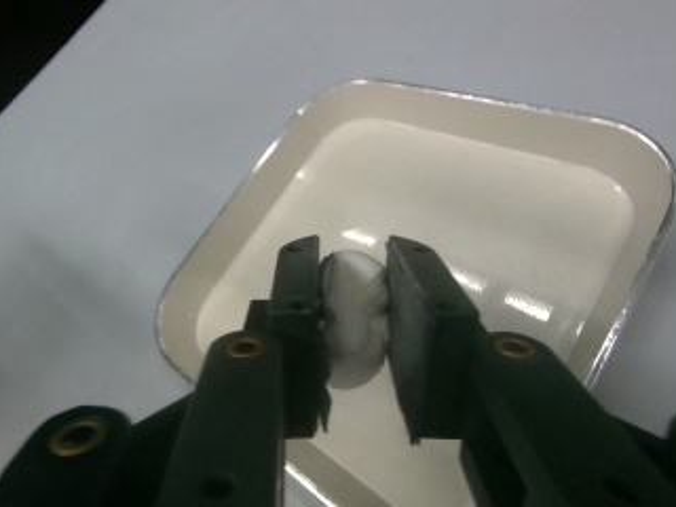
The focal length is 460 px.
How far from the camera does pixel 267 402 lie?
5.9 cm

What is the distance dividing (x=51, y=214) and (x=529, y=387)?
30.6 cm

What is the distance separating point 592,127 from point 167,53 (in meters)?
0.291

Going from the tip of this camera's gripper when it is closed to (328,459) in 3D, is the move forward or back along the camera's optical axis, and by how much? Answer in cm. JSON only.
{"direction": "forward", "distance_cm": 3.7}

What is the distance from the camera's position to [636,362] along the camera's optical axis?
0.453 ft

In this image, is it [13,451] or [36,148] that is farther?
[36,148]

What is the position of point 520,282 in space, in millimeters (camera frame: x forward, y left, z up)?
(159, -61, -10)

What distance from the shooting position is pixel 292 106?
0.250m

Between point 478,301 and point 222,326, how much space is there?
0.336 feet

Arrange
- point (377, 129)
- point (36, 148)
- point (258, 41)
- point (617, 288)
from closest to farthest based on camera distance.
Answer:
1. point (617, 288)
2. point (377, 129)
3. point (258, 41)
4. point (36, 148)

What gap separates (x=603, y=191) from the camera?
0.164 m

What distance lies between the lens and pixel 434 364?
7.7 cm

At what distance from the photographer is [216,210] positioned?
0.230 meters

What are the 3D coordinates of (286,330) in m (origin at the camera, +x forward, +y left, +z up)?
(0.077, 0.009, -0.013)

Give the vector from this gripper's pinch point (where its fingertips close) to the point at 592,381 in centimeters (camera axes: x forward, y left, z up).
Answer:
(0.9, -6.4, -2.6)

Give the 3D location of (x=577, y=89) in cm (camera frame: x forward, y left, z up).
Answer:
(19.1, -9.7, 6.6)

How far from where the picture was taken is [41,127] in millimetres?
346

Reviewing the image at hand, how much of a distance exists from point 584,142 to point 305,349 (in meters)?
0.137

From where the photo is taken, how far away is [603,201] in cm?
16.3

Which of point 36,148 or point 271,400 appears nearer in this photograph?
point 271,400

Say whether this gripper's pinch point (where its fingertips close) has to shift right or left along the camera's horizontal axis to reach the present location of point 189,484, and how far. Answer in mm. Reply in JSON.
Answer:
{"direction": "left", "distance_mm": 16}

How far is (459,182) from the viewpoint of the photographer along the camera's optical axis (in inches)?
7.37

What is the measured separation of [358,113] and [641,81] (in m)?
0.113

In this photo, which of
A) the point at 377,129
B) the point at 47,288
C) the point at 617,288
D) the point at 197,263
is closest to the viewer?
the point at 617,288

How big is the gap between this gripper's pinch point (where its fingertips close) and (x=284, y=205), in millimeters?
109

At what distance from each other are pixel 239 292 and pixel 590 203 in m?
0.139

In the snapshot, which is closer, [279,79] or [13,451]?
[13,451]
